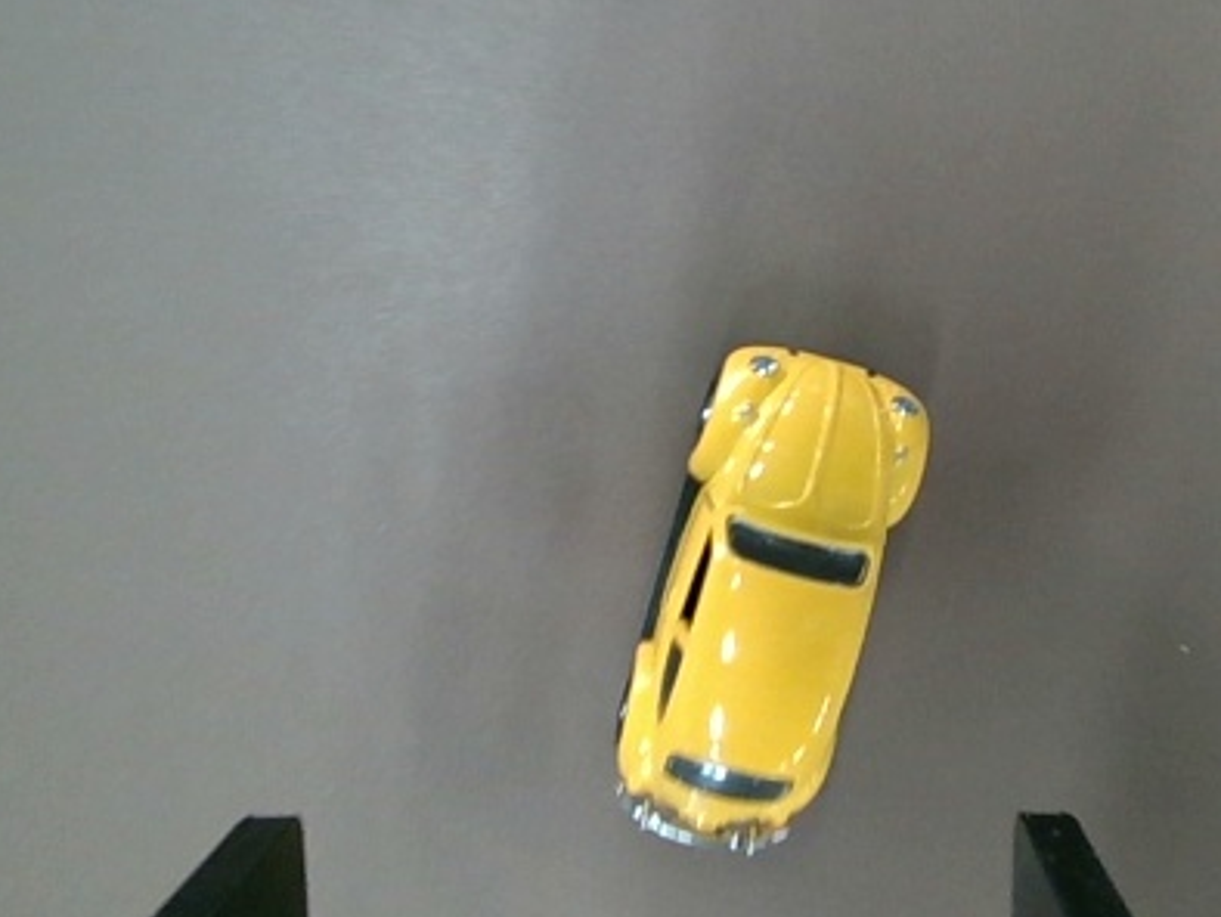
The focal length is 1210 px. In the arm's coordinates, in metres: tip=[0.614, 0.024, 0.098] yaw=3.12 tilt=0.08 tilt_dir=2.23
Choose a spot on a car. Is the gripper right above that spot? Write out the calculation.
Car: at (776, 596)
Going straight down, the gripper lands at: (665, 659)
Offset right in the image ≈ 0.021 m
Offset up in the image ≈ 0.014 m
Image right, in the arm's axes = (cos(yaw), sin(yaw)) = (cos(3.12), sin(3.12)) = (-1.000, 0.022)
Image up, in the arm's axes = (-sin(yaw), cos(yaw)) = (-0.022, -1.000)
Move = offset right * image right + offset up * image up = 0.021 * (-1.000, 0.022) + 0.014 * (-0.022, -1.000) = (-0.021, -0.014) m
New position = tip + move = (0.614, 0.024) + (-0.021, -0.014) = (0.593, 0.010) m
Distance to move = sqrt((-0.021)^2 + (-0.014)^2) = 0.025 m
Lined up (within 0.02 m)? 0.025 >= 0.02, so no
